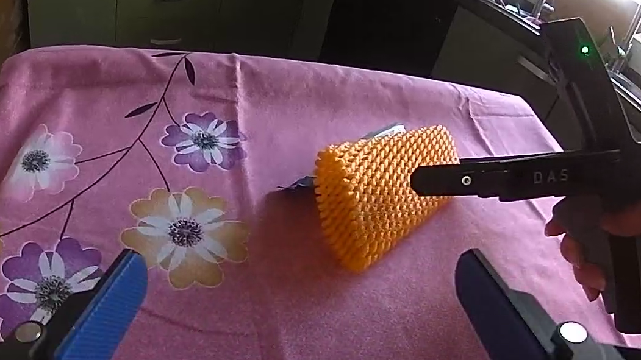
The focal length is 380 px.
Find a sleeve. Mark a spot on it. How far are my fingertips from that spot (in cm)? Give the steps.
Where the fingertips would meet: at (299, 248), depth ≈ 13.1 cm
Sleeve: at (378, 201), depth ≈ 20.9 cm
Ahead = object depth − fingertip depth = 20.9 − 13.1 = 7.8 cm
Right of the fingertips ≈ 4.5 cm
Down from the fingertips ≈ -0.6 cm
Total distance = √(ahead² + right² + down²) = √(7.8² + 4.5² + (-0.6)²) = 9.0 cm
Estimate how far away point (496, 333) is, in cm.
7.8
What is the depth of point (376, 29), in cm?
127.0
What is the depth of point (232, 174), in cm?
24.9
